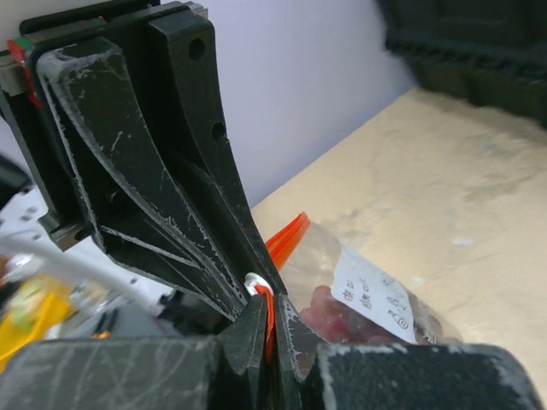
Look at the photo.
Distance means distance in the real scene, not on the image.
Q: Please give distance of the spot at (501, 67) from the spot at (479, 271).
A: 21.9 centimeters
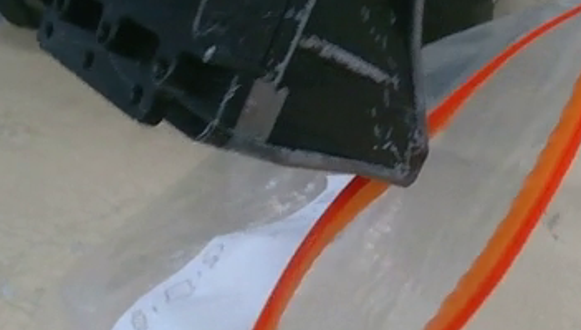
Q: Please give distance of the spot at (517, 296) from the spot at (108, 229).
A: 25.2 centimeters
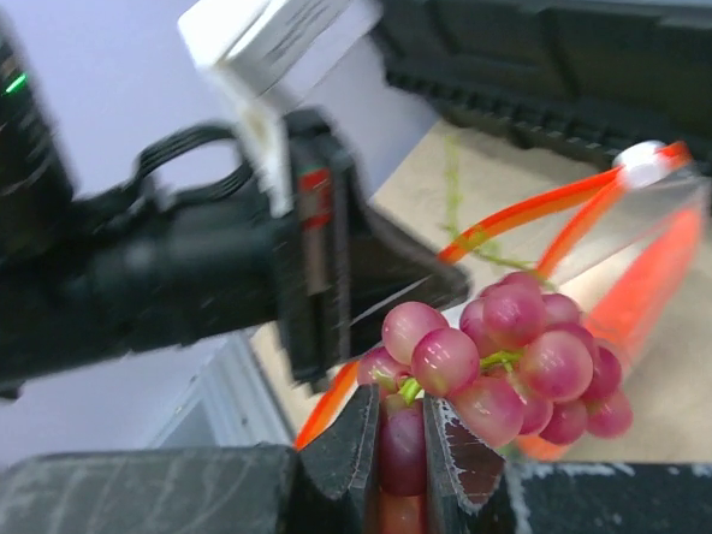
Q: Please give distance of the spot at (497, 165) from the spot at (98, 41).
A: 40.1 centimeters
